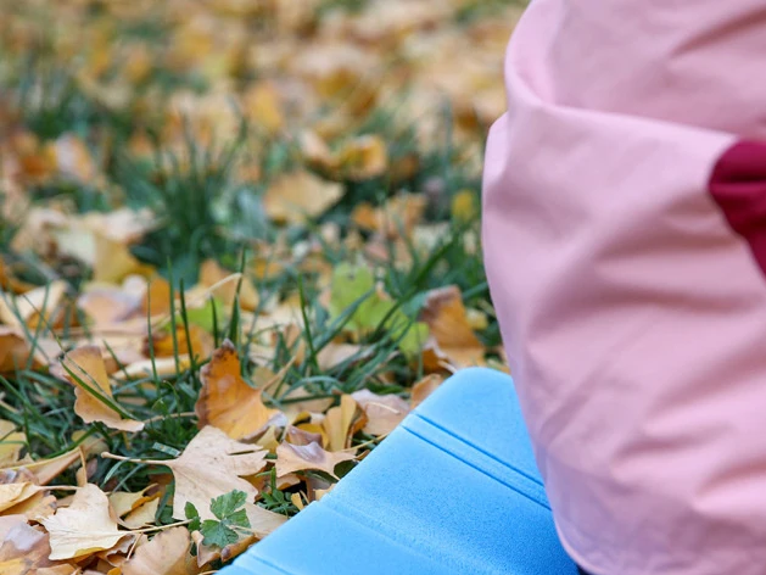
Depth to the spot at (702, 4), please. Roughly is fine.
28 in
Depth to the small green plant @ (222, 520), please. Roughly is fine.
36 in
Depth to the yellow ginkgo leaf @ (229, 397), please. Roughly is fine.
39 in
Depth to the spot at (676, 562), please. Roughly is fine.
29 in
Depth to the spot at (523, 278), please. Roughly is fine.
29 in
Depth to the spot at (698, 356), please. Roughly is fine.
28 in
I'd like to know the distance between the small green plant @ (222, 520) and the yellow ginkgo leaf @ (229, 397). Roughly is fine.
4 in
